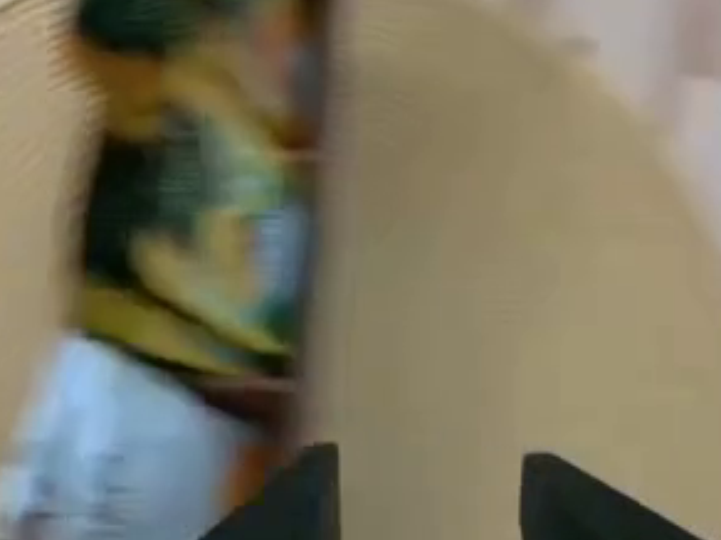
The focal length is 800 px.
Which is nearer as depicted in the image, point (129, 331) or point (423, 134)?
point (129, 331)

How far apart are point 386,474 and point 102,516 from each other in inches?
4.39

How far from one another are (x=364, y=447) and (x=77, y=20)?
0.163 meters

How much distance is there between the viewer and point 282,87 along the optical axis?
262 mm

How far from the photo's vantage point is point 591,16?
1.183ft

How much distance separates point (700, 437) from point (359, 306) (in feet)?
0.447

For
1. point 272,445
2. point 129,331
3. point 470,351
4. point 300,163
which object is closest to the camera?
point 129,331

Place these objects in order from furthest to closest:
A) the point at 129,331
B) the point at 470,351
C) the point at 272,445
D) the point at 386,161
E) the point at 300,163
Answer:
the point at 386,161
the point at 470,351
the point at 300,163
the point at 272,445
the point at 129,331

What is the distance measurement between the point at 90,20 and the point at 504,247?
0.544 feet

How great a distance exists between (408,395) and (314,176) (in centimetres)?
8.5

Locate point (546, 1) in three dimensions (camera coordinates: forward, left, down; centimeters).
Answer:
(36.1, -8.2, -11.7)

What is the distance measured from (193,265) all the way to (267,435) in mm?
55

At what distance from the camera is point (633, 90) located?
0.348 m

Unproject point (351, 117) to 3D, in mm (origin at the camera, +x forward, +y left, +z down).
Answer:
(327, 3, -60)

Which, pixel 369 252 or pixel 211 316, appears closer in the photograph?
pixel 211 316

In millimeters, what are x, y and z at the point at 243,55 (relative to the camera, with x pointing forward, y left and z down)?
(247, 35, -64)

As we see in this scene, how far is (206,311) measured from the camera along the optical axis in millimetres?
214

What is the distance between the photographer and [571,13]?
14.17 inches

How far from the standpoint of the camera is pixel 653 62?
355mm

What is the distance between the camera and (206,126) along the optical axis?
0.226 metres

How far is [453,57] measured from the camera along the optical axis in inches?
13.49

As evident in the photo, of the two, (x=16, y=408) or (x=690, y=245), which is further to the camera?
(x=690, y=245)

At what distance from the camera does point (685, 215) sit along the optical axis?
326 mm
